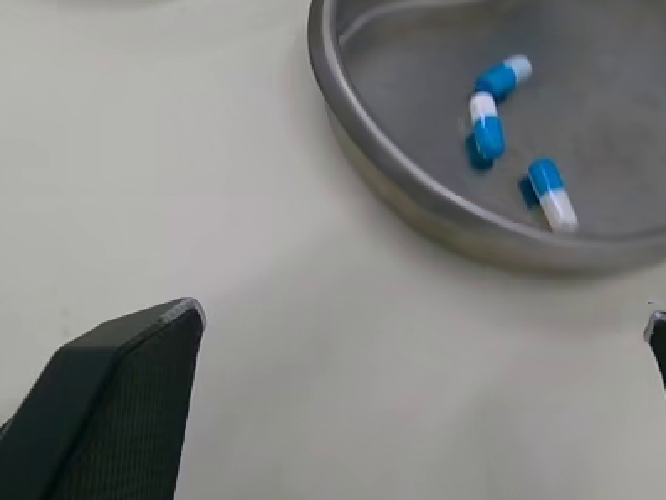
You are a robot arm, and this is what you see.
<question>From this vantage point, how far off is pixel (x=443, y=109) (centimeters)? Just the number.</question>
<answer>19.3</answer>
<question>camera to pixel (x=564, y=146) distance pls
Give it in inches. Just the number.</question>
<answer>7.6</answer>
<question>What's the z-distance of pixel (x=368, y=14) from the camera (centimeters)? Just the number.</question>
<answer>19.2</answer>
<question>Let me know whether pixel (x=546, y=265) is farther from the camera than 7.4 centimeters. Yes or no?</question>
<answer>yes</answer>
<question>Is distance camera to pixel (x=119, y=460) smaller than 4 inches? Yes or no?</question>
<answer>yes</answer>
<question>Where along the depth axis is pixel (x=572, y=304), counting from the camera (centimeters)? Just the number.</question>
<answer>17.2</answer>
